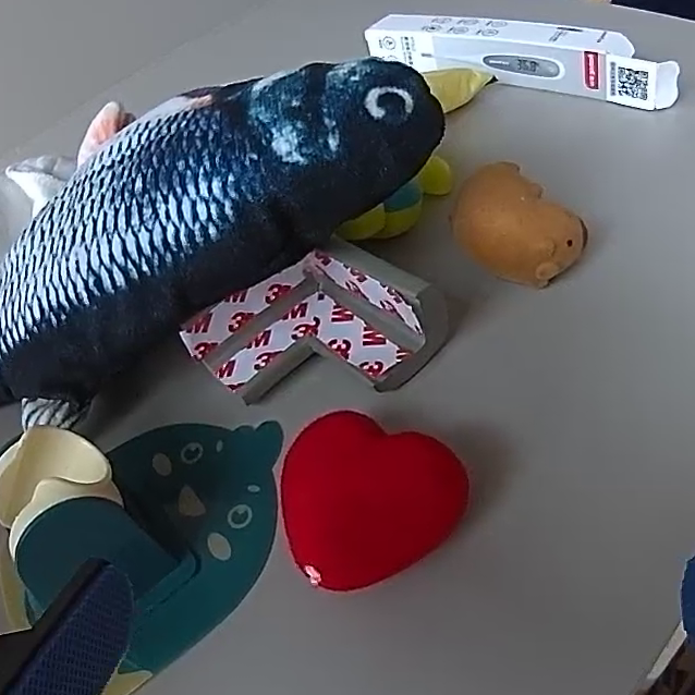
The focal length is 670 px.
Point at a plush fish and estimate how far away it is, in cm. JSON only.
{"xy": [220, 187], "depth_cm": 16.4}
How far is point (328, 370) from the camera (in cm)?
21.5
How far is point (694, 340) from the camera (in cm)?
19.7
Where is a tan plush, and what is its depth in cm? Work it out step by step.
Pixel: (523, 236)
Opposite edges: (461, 184), (564, 270)
Span in pixels = √((564 - 461)² + (270 - 184)²) = 134 px
True span ≈ 4.5 cm
Distance from the camera = focal length · true span / span in pixels = 670 · 4.5 / 134 = 22.5 cm
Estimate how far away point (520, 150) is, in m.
0.278
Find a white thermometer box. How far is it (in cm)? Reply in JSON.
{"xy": [528, 55], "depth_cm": 30.2}
